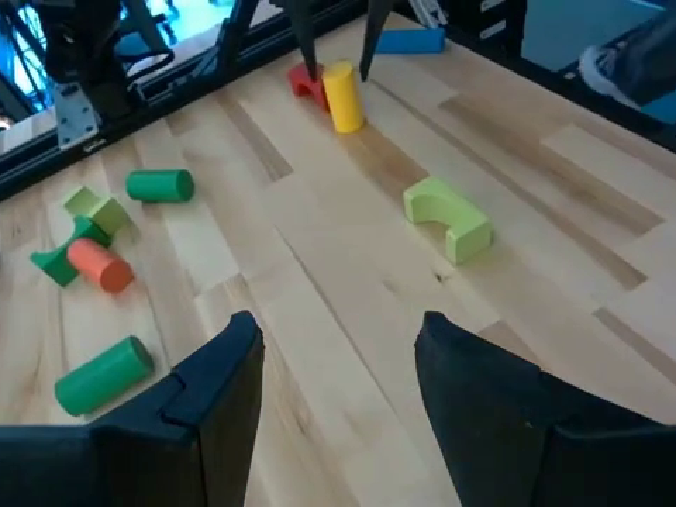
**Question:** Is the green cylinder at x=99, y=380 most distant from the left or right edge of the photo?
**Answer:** Right.

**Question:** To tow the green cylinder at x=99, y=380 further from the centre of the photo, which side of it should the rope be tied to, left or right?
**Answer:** Left.

